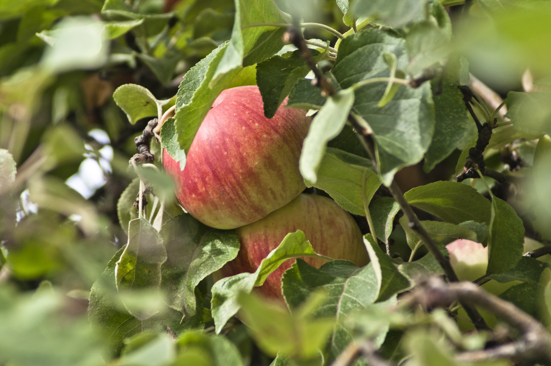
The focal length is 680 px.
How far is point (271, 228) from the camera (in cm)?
40.2
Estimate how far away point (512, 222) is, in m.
0.35
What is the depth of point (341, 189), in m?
0.38
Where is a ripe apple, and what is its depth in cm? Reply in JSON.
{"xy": [316, 230], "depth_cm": 40.2}
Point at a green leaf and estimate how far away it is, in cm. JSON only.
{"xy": [399, 112], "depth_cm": 29.7}
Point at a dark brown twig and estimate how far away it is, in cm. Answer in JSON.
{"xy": [371, 151], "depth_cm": 30.0}
